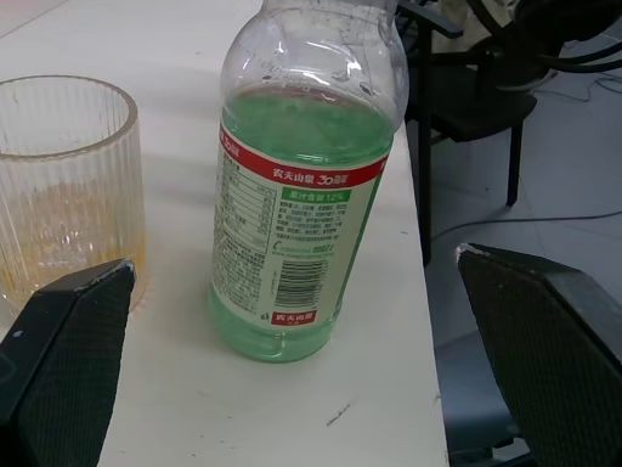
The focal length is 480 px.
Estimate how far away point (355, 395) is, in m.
0.20
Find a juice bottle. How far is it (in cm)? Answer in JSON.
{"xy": [314, 83], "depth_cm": 14.7}
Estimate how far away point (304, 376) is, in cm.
20.5
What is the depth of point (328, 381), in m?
0.20
